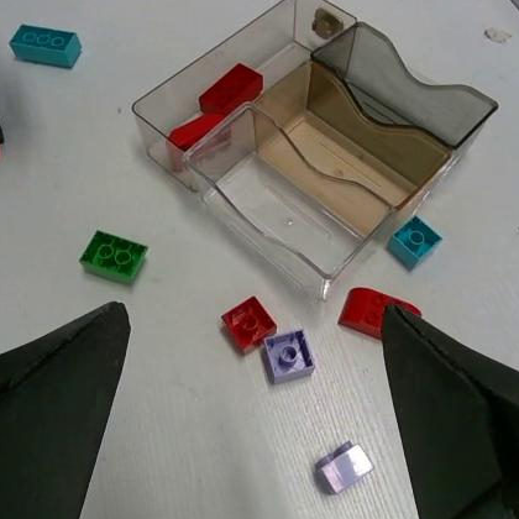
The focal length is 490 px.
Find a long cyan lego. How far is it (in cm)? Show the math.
Pixel: (46, 41)
Endpoints: (10, 40), (81, 52)
Apparent size = sqrt((81 - 10)^2 + (52 - 40)^2) = 72 px
Real size ≈ 7.4 cm
Distance from the camera = focal length * real size / apparent size = 490 * 7.4 / 72 = 50.4 cm
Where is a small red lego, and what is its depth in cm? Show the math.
Pixel: (247, 324)
Endpoints: (235, 307), (261, 343)
Apparent size = sqrt((261 - 235)^2 + (343 - 307)^2) = 44 px
Real size ≈ 3.5 cm
Distance from the camera = focal length * real size / apparent size = 490 * 3.5 / 44 = 39.0 cm
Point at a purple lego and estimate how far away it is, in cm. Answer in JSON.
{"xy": [289, 354], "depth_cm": 37.8}
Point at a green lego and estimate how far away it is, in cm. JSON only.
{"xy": [115, 255], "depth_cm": 39.9}
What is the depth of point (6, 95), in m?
0.504
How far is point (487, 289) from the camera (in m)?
0.416
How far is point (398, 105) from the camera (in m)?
0.500
